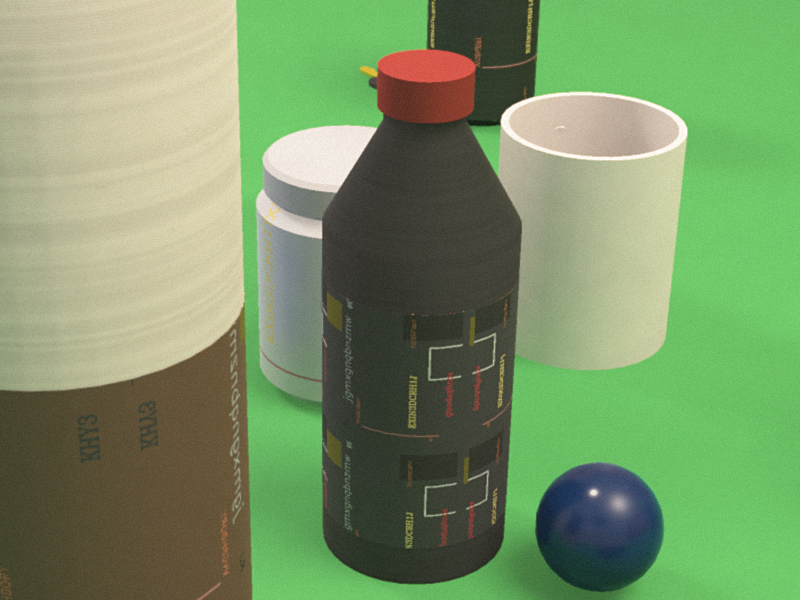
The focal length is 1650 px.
straight-line distance the mug at 593,225 to the point at 525,401 = 76 mm.
depth of the mug at 593,225 = 655 mm.
the ball at 599,527 vs the point at 686,248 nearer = The ball at 599,527.
depth of the bottle at 418,335 = 510 mm.
est. distance the point at 688,494 to the point at 598,485 = 83 mm.
Euclidean the point at 686,248–the ball at 599,527 = 292 mm.
